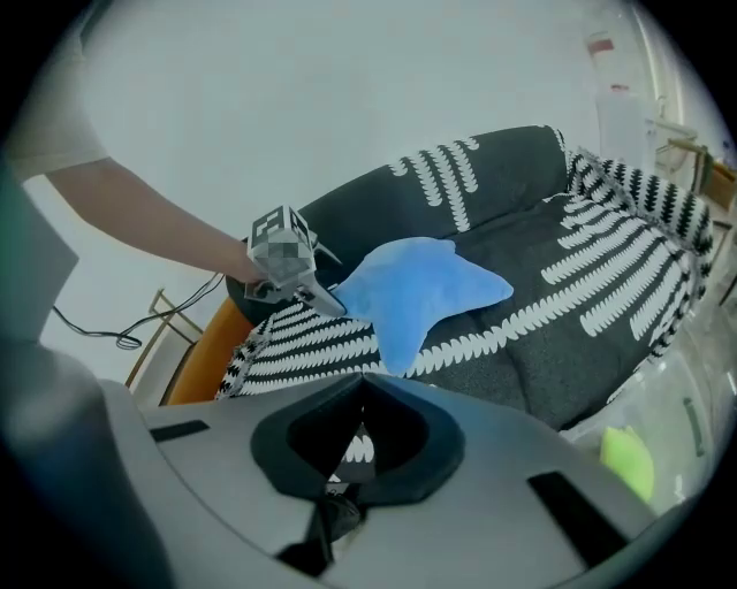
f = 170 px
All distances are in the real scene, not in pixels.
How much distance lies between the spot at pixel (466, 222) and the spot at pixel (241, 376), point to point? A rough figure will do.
36in
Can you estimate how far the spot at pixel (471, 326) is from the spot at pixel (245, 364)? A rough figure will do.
26in
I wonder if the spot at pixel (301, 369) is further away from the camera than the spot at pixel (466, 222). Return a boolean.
false
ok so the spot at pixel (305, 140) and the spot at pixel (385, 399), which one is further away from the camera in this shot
the spot at pixel (305, 140)
